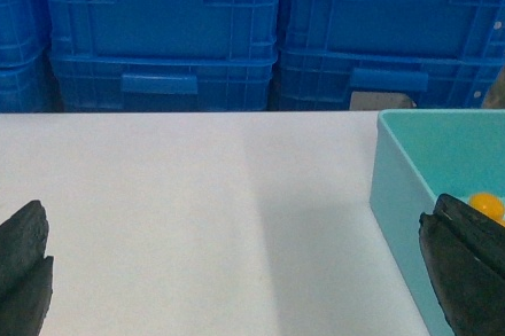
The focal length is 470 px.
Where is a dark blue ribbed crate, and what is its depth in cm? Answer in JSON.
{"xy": [93, 84], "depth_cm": 65.1}
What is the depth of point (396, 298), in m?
0.367
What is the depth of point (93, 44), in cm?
62.2
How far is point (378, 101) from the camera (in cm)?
68.6
